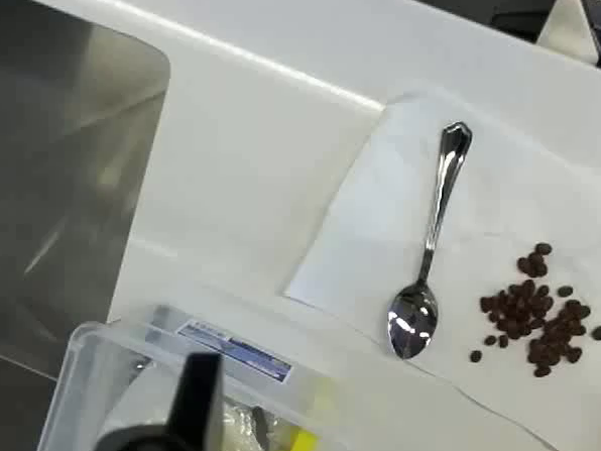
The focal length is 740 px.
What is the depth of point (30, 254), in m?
0.79
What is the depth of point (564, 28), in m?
0.50
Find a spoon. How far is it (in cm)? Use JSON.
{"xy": [415, 313], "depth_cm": 54.0}
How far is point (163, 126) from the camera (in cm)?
53.8
